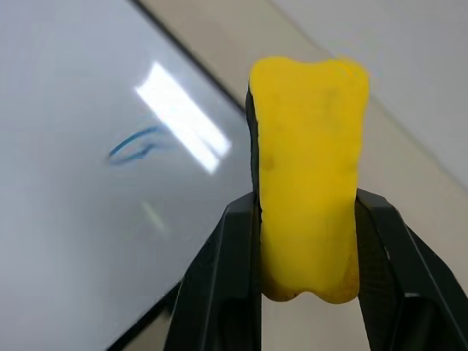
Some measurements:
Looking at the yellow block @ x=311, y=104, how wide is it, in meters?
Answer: approximately 0.026 m
